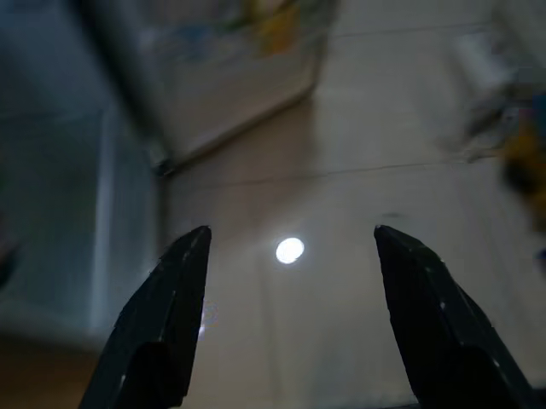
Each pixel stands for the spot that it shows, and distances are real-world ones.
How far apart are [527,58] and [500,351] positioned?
4.274ft

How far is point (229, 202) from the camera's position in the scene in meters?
0.922

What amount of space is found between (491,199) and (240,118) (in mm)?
697

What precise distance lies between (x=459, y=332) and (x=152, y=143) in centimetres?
82.3

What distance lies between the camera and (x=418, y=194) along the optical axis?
0.919 m

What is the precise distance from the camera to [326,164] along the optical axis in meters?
0.969

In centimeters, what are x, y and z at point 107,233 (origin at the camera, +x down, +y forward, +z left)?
(4.9, 58.0, 28.1)

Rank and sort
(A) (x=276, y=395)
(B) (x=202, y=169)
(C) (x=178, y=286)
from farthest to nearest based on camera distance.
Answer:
(B) (x=202, y=169), (A) (x=276, y=395), (C) (x=178, y=286)

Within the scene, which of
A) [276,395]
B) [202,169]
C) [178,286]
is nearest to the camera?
[178,286]

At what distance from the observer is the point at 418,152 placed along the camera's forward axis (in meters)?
0.982

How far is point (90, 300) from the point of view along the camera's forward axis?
521mm

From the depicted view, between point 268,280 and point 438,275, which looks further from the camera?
point 268,280

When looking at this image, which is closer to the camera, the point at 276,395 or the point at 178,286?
the point at 178,286

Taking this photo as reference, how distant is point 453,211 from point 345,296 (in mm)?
364

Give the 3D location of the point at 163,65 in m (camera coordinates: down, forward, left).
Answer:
(-0.250, 0.625, 0.203)

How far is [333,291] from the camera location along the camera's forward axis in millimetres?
823

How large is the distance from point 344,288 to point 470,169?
1.613 feet

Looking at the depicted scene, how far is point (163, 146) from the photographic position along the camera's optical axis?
0.816m

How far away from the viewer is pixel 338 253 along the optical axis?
2.817 feet

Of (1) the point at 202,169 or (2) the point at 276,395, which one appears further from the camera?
(1) the point at 202,169

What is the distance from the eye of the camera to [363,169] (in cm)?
95.8

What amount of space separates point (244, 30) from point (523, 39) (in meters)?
0.921

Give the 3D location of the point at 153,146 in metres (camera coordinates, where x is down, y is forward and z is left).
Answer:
(-0.135, 0.814, 0.288)
